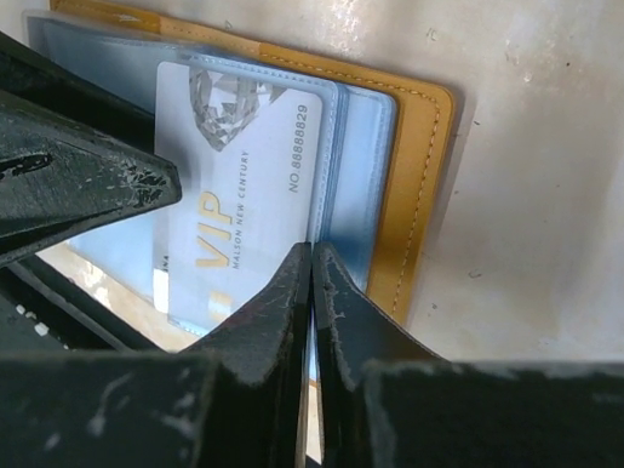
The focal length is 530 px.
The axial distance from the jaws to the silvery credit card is 2.7 centimeters.
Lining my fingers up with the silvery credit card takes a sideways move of 2.2 centimeters left.
